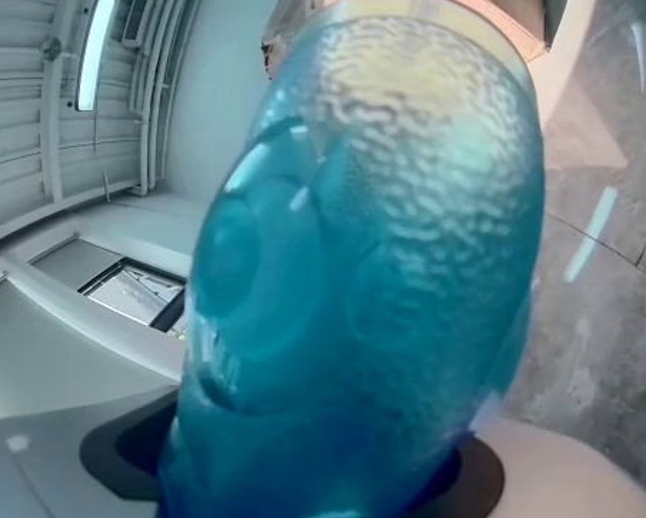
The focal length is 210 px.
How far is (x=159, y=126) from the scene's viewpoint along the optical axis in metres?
2.16

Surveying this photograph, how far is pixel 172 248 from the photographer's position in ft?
4.95

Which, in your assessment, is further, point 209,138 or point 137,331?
point 209,138

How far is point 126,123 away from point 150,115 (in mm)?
374

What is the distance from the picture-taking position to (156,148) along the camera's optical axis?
2250 millimetres

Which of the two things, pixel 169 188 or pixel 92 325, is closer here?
pixel 92 325

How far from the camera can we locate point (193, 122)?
2.27 metres

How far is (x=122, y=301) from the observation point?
4.327 feet

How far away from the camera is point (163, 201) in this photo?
226.3cm

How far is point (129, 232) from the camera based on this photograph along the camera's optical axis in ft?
4.85

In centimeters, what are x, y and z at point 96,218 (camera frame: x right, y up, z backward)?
(-221.4, 49.2, -147.0)

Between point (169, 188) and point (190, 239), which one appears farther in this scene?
point (169, 188)

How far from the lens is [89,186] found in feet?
5.19

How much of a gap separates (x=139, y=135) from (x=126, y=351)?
2942mm

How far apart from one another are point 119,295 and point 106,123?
2.09 m

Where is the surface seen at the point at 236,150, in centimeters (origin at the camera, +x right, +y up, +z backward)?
(-101.6, 136.3, -244.3)

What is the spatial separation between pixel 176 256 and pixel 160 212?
904mm

